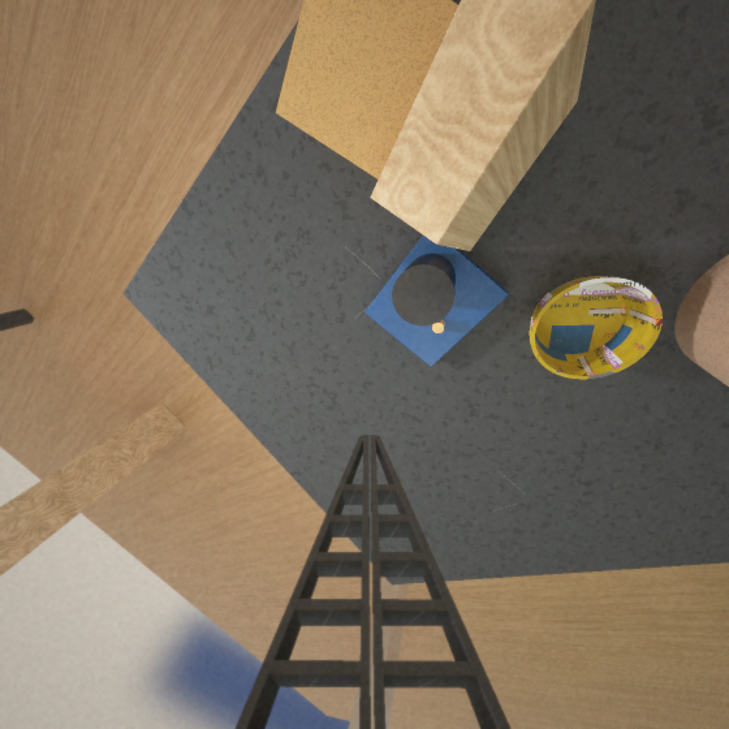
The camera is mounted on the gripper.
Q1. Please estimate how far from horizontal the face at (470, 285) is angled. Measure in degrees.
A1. 0

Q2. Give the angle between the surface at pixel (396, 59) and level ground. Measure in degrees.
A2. 0

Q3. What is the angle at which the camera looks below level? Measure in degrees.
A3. 58

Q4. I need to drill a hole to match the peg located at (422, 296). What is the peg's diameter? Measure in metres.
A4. 0.04

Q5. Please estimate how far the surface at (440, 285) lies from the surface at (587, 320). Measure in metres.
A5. 0.13

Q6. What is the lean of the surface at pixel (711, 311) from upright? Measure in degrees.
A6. 2

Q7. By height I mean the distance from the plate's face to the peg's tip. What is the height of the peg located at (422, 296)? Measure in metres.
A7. 0.05

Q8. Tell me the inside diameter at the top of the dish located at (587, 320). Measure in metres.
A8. 0.07

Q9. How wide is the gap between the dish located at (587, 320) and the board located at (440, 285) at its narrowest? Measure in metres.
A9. 0.02

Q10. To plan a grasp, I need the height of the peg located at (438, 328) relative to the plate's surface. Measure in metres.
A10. 0.01

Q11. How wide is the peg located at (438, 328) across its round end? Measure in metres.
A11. 0.01

